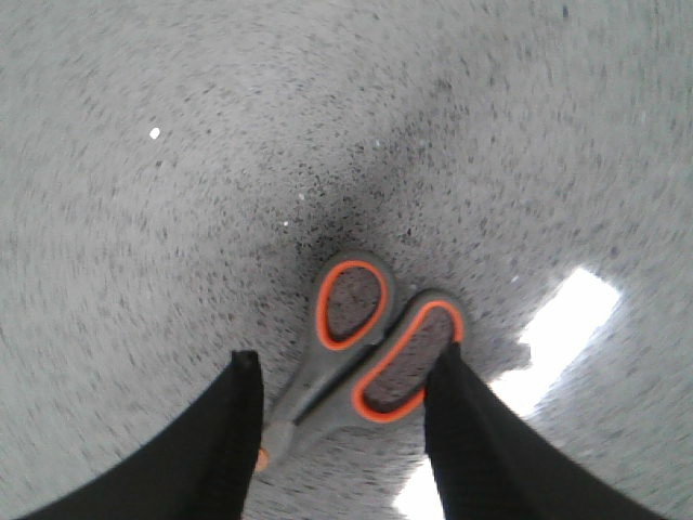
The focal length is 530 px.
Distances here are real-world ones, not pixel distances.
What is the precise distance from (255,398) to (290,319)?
0.163 meters

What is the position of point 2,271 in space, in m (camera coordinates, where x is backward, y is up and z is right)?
(-0.292, -0.018, -0.187)

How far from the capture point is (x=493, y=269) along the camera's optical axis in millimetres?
252

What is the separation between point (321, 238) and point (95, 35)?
171 mm

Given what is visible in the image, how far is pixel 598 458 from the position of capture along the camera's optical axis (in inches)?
9.29

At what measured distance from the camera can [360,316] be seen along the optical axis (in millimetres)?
260

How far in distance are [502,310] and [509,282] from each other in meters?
0.013

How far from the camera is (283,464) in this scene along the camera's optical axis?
0.854ft

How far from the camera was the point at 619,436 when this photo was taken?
0.235 metres

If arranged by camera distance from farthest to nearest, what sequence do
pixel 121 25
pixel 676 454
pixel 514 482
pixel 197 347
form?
pixel 121 25 → pixel 197 347 → pixel 676 454 → pixel 514 482

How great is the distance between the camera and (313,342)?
252mm

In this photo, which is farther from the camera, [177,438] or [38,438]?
[38,438]

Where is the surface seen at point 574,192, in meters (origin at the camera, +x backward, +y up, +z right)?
(-0.249, 0.021, 0.105)

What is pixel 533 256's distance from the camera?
9.81 inches

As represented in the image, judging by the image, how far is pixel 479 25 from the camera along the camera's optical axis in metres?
0.264

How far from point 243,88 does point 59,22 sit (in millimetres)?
117

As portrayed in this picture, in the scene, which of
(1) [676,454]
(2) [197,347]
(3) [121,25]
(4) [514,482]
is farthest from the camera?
(3) [121,25]

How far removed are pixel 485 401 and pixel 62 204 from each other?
27.0cm

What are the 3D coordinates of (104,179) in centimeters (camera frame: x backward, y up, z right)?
(-28.8, 3.2, -13.0)

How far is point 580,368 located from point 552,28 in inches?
6.30

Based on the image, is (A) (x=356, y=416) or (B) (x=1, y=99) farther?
(B) (x=1, y=99)

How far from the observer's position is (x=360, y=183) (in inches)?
10.46

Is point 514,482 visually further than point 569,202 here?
No
